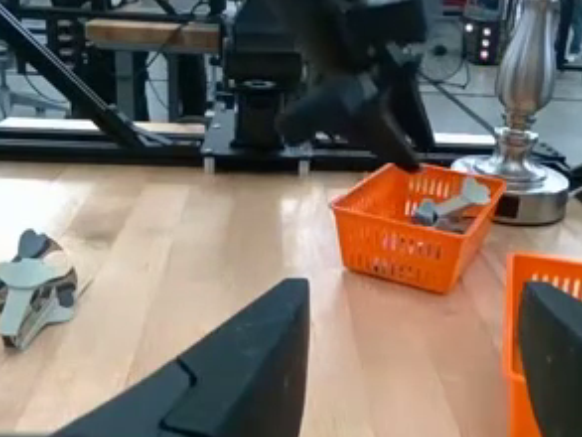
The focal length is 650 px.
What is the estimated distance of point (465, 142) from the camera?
812mm

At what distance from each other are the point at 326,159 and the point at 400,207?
0.546 feet

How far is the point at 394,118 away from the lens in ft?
1.576

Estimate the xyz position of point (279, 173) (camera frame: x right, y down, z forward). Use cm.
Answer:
(-1.1, -5.2, 74.6)

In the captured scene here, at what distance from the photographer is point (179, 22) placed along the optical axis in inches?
77.90

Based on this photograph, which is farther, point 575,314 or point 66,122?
point 66,122

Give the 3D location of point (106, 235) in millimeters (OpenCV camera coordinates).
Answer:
(-156, 14, 576)

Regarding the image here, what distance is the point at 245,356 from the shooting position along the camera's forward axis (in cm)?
7.9

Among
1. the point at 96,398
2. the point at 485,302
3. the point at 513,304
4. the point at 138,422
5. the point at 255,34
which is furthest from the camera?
the point at 255,34

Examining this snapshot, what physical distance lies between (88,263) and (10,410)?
17.6 centimetres

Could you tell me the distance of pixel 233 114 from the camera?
82.6 cm

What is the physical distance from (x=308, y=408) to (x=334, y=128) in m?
0.185

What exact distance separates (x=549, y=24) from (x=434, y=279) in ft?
0.940

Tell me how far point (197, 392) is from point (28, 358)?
0.374 meters

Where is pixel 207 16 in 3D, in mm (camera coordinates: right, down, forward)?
(-254, -630, 2041)

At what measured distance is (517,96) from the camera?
0.613 metres

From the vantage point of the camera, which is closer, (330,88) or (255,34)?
(330,88)

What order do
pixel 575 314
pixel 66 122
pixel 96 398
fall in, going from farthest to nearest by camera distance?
1. pixel 66 122
2. pixel 96 398
3. pixel 575 314

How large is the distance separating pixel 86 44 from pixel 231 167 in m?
1.493

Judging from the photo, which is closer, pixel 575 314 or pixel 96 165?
pixel 575 314

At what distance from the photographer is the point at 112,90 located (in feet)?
6.936

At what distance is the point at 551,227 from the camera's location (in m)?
0.622

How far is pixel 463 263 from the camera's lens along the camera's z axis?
504 millimetres
